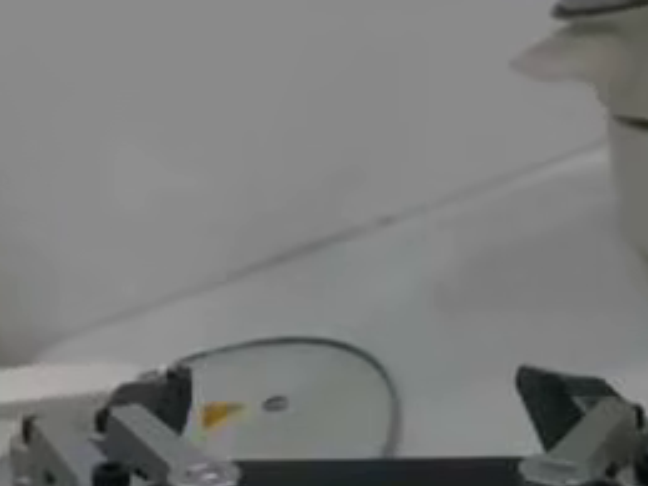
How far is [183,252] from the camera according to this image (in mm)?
741

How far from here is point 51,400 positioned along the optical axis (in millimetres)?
407

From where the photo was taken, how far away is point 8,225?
2.394 feet

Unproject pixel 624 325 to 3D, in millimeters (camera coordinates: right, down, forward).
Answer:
(149, 40, 413)

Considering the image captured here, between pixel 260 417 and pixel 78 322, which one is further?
pixel 78 322

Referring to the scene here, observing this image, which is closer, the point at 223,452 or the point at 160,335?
the point at 223,452

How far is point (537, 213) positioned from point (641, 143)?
0.209 m

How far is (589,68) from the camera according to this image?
1.277ft

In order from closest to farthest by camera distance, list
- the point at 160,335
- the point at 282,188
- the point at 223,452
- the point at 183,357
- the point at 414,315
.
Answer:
the point at 223,452 < the point at 414,315 < the point at 183,357 < the point at 160,335 < the point at 282,188

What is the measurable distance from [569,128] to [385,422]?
0.402m

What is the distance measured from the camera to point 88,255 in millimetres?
740

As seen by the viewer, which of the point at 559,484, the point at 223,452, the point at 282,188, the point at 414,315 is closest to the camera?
the point at 559,484

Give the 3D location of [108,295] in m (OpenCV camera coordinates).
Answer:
(-0.198, 0.047, 0.753)

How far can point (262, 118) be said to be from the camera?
70.5cm

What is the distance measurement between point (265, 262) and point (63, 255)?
0.599 feet

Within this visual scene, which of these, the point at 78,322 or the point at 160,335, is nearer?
the point at 160,335

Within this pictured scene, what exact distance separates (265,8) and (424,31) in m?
0.135

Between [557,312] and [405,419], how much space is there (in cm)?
11.1

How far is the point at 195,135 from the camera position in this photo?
70.9 centimetres

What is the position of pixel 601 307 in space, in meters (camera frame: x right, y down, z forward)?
(0.147, 0.034, 0.440)

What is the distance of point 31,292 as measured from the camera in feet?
2.460

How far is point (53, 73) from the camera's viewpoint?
0.689 m

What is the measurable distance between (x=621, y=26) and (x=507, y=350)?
174mm
